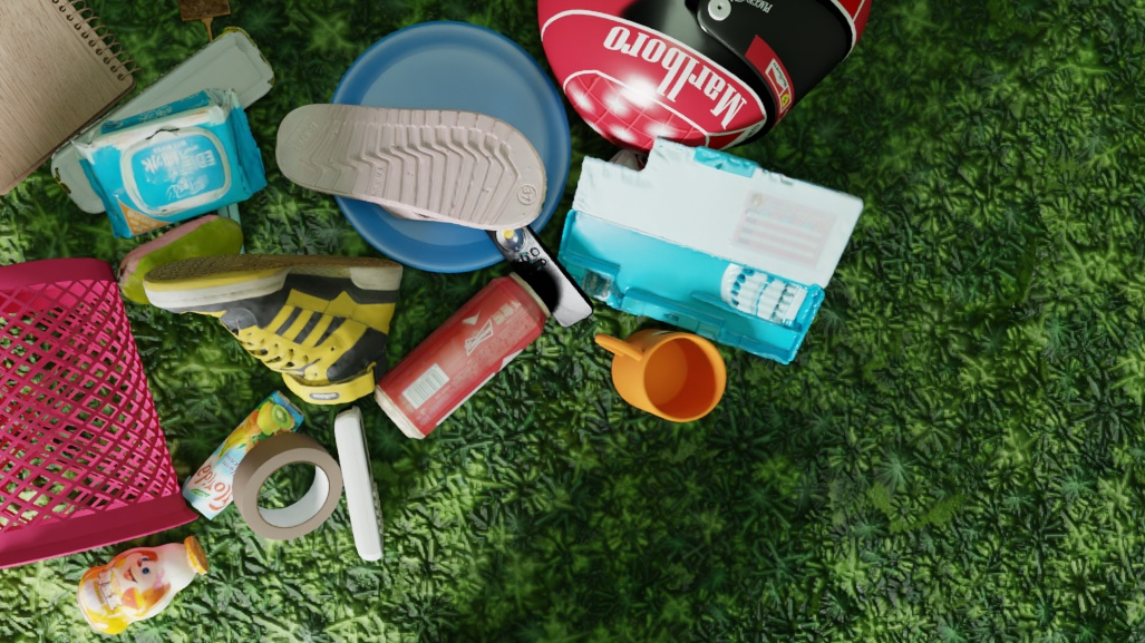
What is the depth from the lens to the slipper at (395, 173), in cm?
88.7
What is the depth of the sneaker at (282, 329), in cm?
85.7
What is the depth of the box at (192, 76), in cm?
89.5
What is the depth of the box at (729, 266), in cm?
87.4
